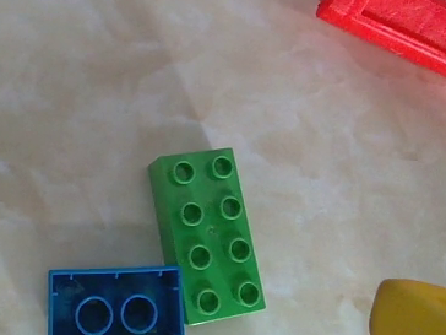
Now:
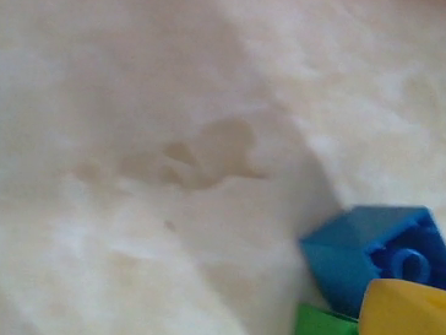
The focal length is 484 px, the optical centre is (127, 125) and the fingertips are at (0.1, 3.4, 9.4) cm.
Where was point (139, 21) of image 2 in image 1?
[419, 187]
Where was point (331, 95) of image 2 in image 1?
out of view
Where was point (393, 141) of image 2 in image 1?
out of view
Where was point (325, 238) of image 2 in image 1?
out of view
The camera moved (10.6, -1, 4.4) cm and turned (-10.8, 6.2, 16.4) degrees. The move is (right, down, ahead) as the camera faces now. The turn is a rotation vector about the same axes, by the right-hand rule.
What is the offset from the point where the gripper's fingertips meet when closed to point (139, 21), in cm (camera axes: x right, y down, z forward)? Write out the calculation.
Same point in image 1: (419, 187)
Lens distortion: small
Corrected for the turn = (419, 187) rotated by (10.8, -6.2, -16.4) degrees = (347, 22)
Parallax in x = 347 − 139 = 208 px
Pixels from centre = 347 − 127 = 220 px
Depth = (focal length × move right − pixels from centre × move ahead) / parallax = (484 × 10.6 − 220 × 4.4) / 208 = (5130.4 − 968) / 208 = 4162.4 / 208 = 20.0 cm
Right of the camera = (x − centre x) × depth / focal length = (139 − 127) × 20.0 / 484 = 0.5 cm
Down from the camera = (y − centre y) × depth / focal length = (21 − 125) × 20.0 / 484 = -4.3 cm
Offset = (right, down, depth) − fingertips = (0.5, -4.3, 20.0) − (0.1, 3.4, 9.4) = (0.4, -7.7, 10.6) cm
Between the fingers? no
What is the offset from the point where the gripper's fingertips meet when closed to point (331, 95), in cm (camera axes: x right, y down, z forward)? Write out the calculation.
Same point in image 1: out of view, so can't triangulate
Estimated depth ≈ 21.4 cm
Right of the camera = (x − centre x) × depth / focal length = (331 − 127) × 21.4 / 484 = 9.0 cm
Down from the camera = (y − centre y) × depth / focal length = (95 − 125) × 21.4 / 484 = -1.3 cm
Offset = (right, down, depth) − fingertips = (9.0, -1.3, 21.4) − (0.1, 3.4, 9.4) = (8.9, -4.7, 12.0) cm
Between the fingers? no
